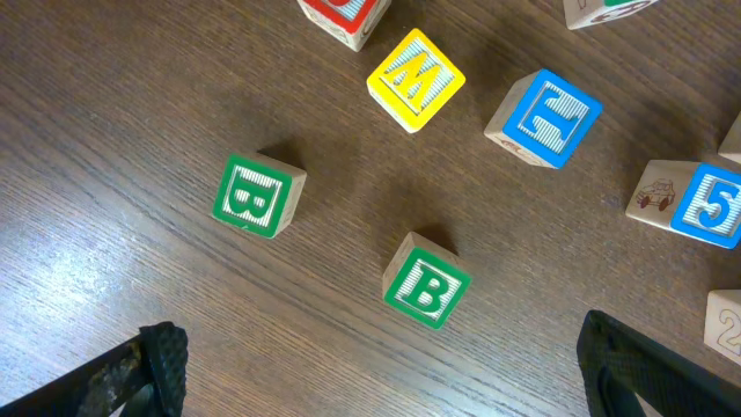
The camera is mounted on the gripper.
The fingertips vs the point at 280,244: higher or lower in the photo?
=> Lower
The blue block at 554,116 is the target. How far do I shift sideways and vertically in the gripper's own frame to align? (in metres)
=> 0.075 m right, 0.039 m up
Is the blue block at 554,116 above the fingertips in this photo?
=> Yes
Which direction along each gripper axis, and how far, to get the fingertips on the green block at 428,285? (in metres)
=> 0.026 m right, 0.032 m down, 0.065 m forward
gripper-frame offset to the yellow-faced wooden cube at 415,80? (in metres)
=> 0.018 m right, 0.052 m up, 0.088 m forward
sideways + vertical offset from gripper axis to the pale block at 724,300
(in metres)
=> 0.176 m right, 0.050 m down
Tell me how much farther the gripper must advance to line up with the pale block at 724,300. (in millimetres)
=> Roughly 76 mm
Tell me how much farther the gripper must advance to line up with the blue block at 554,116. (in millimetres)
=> Roughly 83 mm
